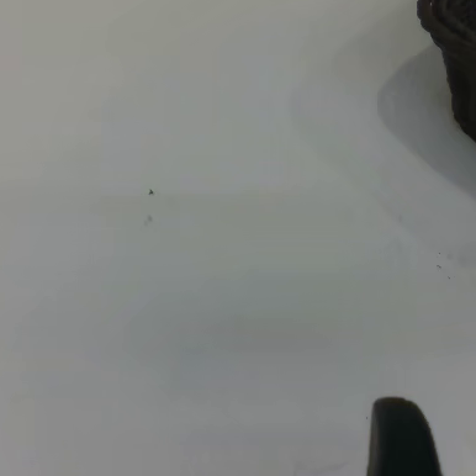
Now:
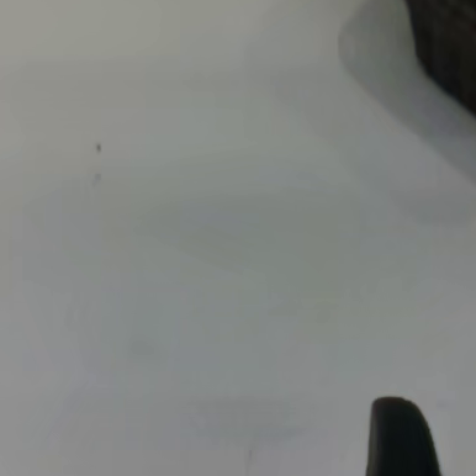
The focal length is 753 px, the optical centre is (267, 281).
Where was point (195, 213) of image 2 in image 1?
[237, 252]
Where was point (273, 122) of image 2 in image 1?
[314, 171]
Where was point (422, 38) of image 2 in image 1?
[458, 93]
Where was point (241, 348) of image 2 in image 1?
[279, 380]
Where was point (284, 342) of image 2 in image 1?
[322, 375]
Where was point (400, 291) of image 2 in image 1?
[439, 330]
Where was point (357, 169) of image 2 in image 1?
[395, 215]
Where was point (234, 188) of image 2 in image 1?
[276, 229]
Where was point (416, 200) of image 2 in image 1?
[454, 244]
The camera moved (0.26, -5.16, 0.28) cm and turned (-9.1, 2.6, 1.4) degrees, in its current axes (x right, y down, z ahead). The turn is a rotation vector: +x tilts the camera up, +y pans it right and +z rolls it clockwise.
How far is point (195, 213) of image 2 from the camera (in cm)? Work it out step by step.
Same point in image 1: (237, 252)
Lens distortion: small
Corrected for the turn = (237, 252) rotated by (9.1, -2.6, -1.4) degrees = (200, 131)
Parallax in y = 131 - 213 = -82 px
Pixels from centre = 131 - 281 = -150 px
Depth = (focal length * move down - pixels from centre * move ahead) / parallax = (753 * (-5.16) - (-150) * 0.28) / (-82) = (-3885.48 - (-42)) / (-82) = -3843.48 / (-82) = 46.9 cm
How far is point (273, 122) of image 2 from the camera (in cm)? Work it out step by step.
Same point in image 1: (314, 171)
Lens distortion: small
Corrected for the turn = (314, 171) rotated by (9.1, -2.6, -1.4) degrees = (277, 44)
Parallax in y = 44 - 122 = -78 px
Pixels from centre = 44 - 281 = -237 px
Depth = (focal length * move down - pixels from centre * move ahead) / parallax = (753 * (-5.16) - (-237) * 0.28) / (-78) = (-3885.48 - (-66.36)) / (-78) = -3819.12 / (-78) = 49.0 cm
